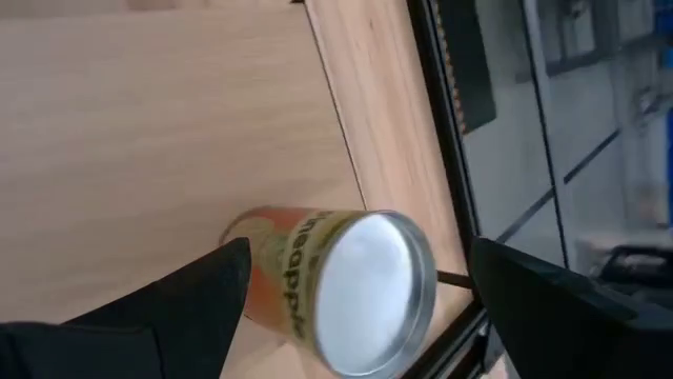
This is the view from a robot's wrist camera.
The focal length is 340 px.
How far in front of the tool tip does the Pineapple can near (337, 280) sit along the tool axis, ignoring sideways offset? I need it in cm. 0.7 centimetres
